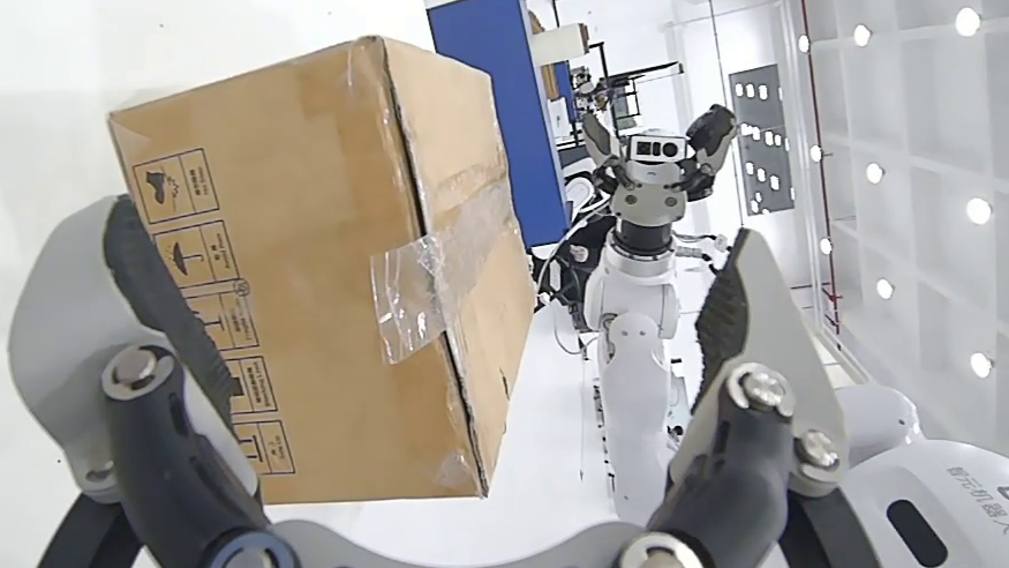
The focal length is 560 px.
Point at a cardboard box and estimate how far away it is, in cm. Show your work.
Position in the image: (325, 206)
Edge pixels: (287, 62), (416, 497)
Span in pixels = sqrt((416 - 287)^2 + (497 - 62)^2) = 454 px
Actual span: about 23.8 cm
Distance from the camera = focal length * actual span / span in pixels = 560 * 23.8 / 454 = 29.4 cm
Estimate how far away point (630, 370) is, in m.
0.636
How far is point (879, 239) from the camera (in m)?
6.971
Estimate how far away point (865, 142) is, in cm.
680.1
